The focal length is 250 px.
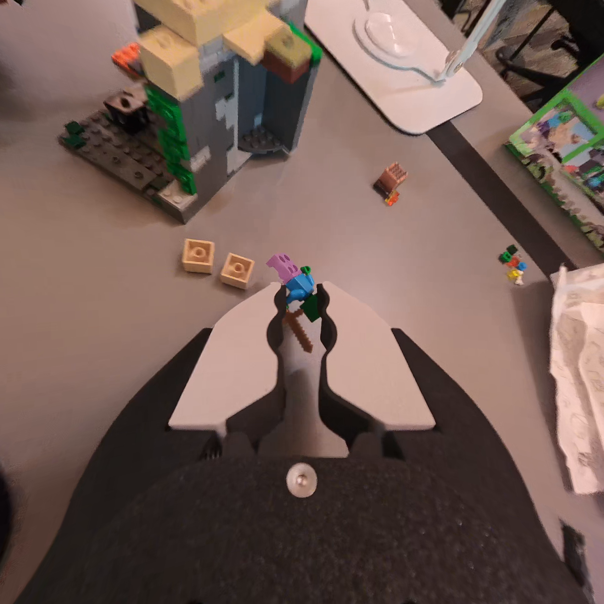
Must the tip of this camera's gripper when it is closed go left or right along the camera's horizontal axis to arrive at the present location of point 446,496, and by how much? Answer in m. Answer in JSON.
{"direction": "right", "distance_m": 0.027}

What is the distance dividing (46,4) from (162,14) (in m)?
0.207

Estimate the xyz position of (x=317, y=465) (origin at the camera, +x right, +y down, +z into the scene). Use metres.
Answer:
(0.003, 0.033, 0.052)

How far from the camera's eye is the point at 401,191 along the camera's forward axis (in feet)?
0.760

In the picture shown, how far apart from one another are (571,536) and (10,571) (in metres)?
0.318

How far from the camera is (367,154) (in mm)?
234

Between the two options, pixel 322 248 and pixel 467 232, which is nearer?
pixel 322 248

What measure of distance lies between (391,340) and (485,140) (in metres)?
0.329

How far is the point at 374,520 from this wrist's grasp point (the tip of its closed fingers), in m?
0.111

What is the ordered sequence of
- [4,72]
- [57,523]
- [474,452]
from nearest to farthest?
[474,452] → [57,523] → [4,72]

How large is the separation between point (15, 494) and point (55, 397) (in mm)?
42

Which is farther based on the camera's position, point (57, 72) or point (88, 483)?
point (57, 72)

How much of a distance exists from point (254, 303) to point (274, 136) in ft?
0.529

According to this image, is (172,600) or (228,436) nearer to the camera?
(172,600)

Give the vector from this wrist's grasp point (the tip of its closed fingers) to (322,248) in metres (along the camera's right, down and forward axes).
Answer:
(0.015, -0.033, 0.050)

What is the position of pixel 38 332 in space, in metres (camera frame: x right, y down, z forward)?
(-0.141, 0.017, 0.135)

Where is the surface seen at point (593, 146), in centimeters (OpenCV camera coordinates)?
(28.2, -15.0, 24.5)

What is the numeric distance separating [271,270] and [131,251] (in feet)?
0.288

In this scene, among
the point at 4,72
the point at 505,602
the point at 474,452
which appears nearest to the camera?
the point at 505,602

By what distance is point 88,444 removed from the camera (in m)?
0.127

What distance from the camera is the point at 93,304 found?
14.5cm

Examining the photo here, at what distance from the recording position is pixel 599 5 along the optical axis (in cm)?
98.1

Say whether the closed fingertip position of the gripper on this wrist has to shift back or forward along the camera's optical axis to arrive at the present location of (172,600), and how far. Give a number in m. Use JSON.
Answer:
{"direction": "back", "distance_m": 0.107}

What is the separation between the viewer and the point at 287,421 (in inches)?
6.04

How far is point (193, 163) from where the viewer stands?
14.3 cm

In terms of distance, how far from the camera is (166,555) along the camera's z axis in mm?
41

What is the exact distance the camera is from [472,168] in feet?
0.872
